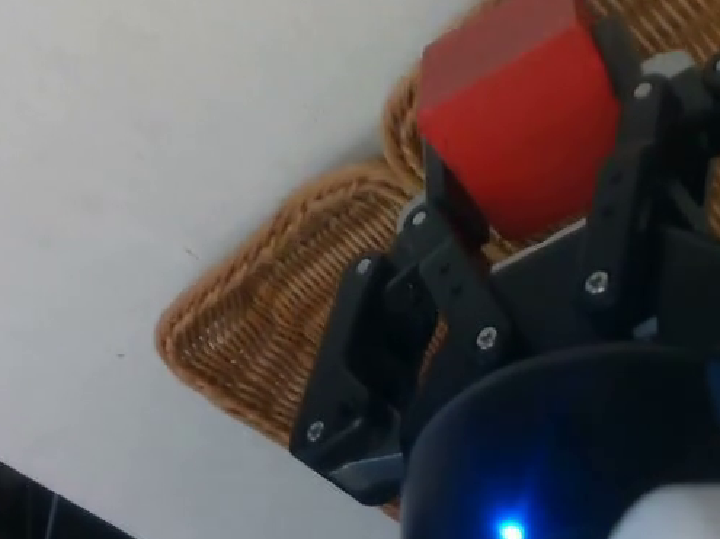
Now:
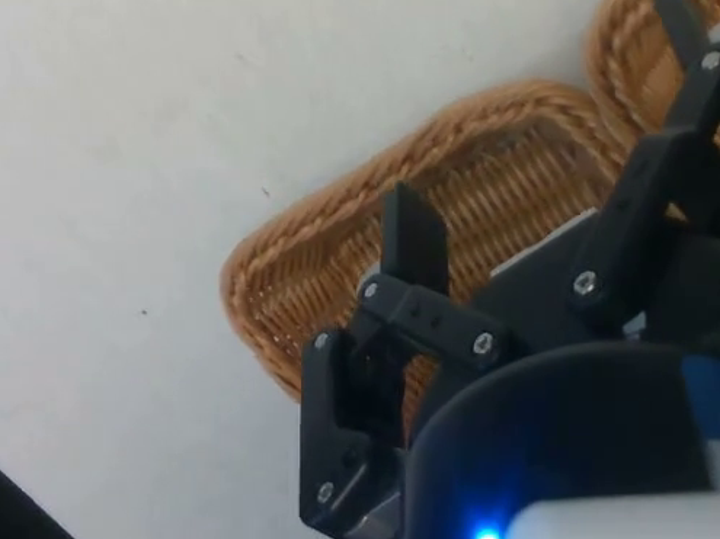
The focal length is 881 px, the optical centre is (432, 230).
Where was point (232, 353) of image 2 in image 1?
hidden
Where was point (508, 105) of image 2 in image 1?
[338, 185]
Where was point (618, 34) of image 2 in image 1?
[403, 126]
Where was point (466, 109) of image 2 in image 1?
[305, 194]
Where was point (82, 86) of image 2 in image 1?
[16, 191]
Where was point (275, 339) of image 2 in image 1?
[215, 377]
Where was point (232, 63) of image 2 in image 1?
[130, 156]
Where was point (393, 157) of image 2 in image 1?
[260, 235]
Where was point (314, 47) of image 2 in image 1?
[193, 134]
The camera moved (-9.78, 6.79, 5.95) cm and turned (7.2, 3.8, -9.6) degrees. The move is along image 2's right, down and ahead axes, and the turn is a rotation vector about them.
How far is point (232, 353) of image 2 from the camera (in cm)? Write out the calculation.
In image 1: hidden, so can't triangulate
Depth ~ 50.0 cm
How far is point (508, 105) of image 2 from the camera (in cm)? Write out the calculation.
In image 1: (338, 185)
Lens distortion: small
Without the rotation = (338, 185) rotated by (-7.2, -3.8, 9.6) degrees = (278, 275)
Shift in x = 278 - 508 = -230 px
Pixels from centre = 278 - 432 = -154 px
Depth = (focal length * move right - pixels from centre * move ahead) / shift = (881 * (-9.78) - (-154) * 5.95) / (-230) = (-8616.18 - (-916.3)) / (-230) = -7699.88 / (-230) = 33.5 cm
